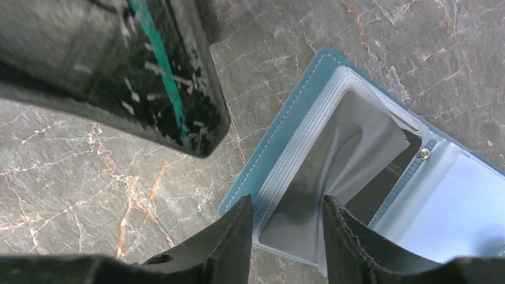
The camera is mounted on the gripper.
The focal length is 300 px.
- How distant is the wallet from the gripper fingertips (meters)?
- 0.044 metres
